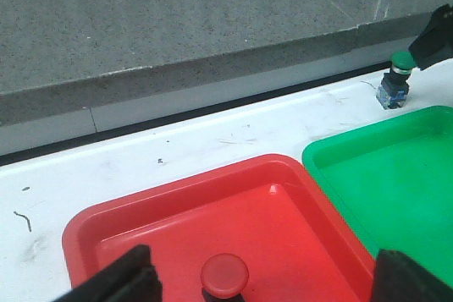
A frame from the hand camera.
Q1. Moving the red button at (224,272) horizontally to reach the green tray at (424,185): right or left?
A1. right

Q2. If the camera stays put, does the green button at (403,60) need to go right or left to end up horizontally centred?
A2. left

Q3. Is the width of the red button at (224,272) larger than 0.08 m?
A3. no

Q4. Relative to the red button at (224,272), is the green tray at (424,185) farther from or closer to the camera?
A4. farther

